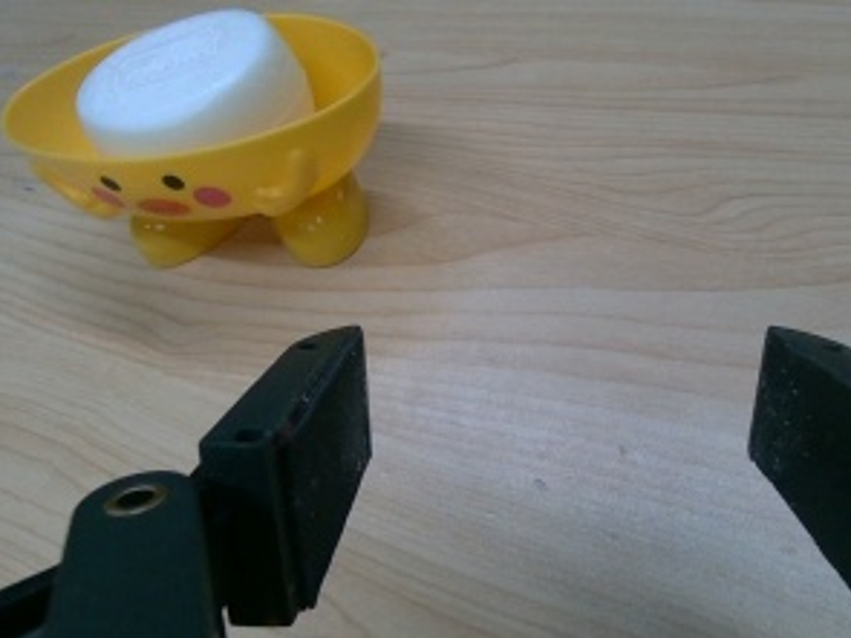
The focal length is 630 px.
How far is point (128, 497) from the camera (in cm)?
6.7
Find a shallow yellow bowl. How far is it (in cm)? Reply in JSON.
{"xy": [275, 174], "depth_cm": 17.7}
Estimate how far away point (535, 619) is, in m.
0.140
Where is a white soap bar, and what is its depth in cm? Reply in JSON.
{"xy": [197, 85], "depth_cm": 17.5}
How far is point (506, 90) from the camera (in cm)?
26.0
